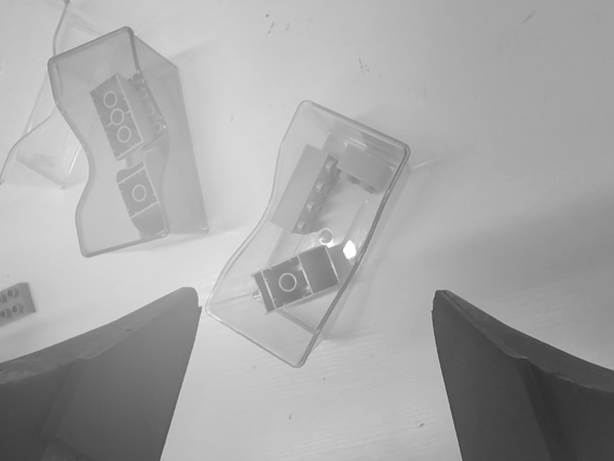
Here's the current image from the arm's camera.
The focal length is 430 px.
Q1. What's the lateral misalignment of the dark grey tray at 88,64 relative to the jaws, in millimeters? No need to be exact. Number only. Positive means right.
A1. -189

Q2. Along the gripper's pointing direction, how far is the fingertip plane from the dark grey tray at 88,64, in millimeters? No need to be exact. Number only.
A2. 244

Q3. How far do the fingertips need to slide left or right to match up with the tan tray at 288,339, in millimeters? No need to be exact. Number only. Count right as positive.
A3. -28

